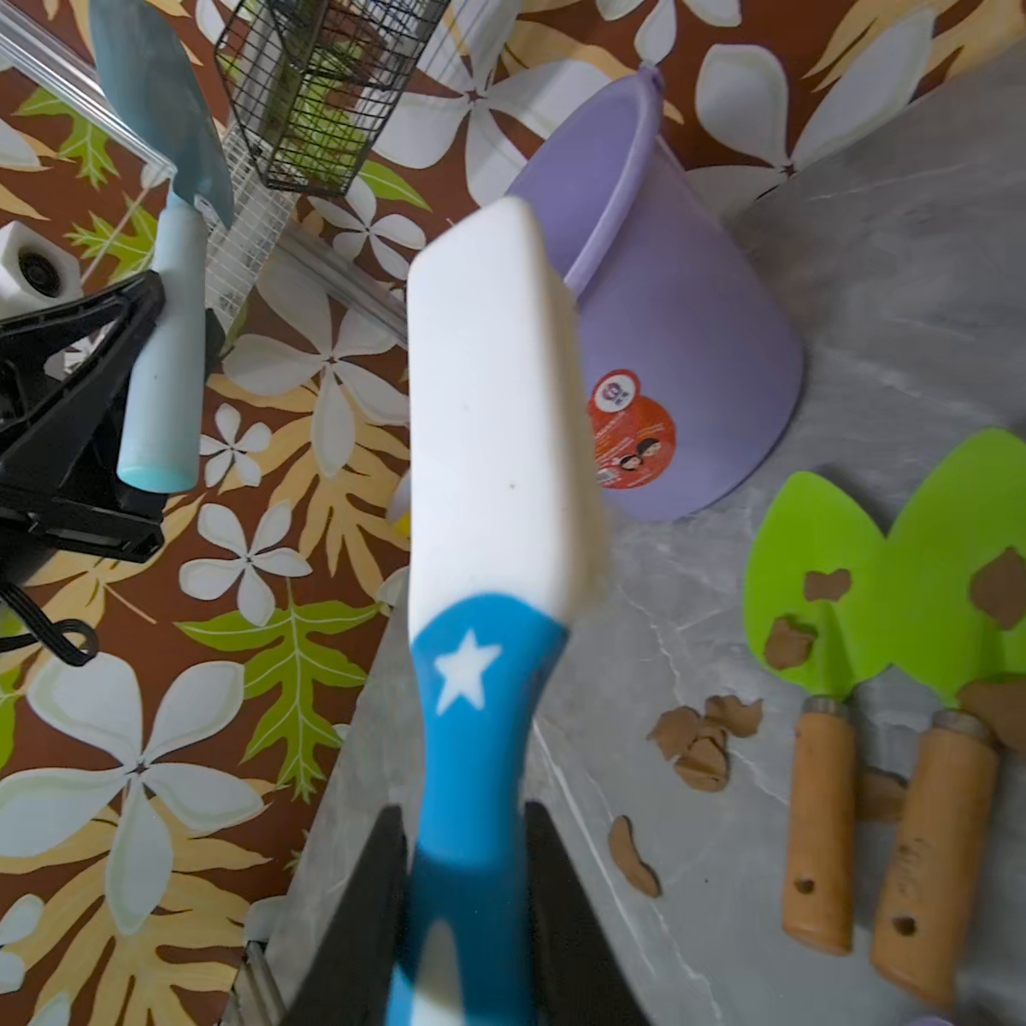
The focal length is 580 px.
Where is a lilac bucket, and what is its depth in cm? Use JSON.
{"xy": [689, 336], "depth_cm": 29.9}
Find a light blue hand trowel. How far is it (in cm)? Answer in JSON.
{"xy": [147, 79], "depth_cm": 20.6}
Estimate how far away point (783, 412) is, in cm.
34.5
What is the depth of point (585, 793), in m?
0.353
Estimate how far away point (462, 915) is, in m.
0.073
